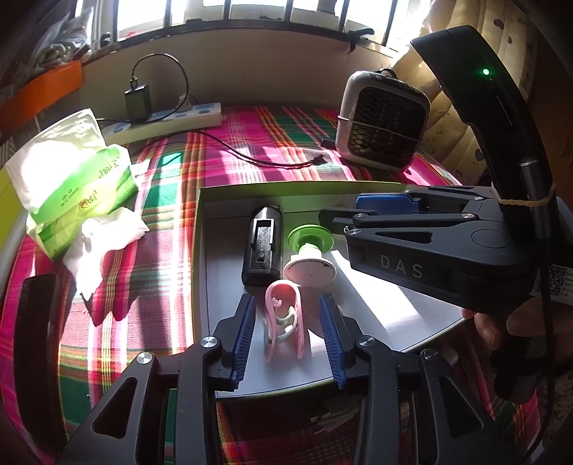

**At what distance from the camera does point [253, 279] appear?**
138 millimetres

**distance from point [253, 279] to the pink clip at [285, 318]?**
33 millimetres

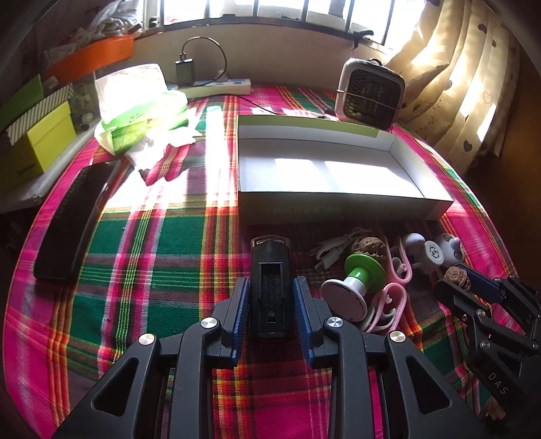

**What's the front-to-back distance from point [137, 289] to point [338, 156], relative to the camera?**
123 millimetres

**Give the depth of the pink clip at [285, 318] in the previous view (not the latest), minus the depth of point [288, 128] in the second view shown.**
-120 millimetres

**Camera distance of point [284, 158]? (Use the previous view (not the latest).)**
266 millimetres

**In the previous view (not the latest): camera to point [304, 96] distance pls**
467 millimetres

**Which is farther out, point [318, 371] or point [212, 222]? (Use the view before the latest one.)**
Point [212, 222]

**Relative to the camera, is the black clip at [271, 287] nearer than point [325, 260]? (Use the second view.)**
Yes

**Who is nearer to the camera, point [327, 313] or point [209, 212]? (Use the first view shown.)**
Point [327, 313]

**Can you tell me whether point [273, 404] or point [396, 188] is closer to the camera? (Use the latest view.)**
Point [273, 404]

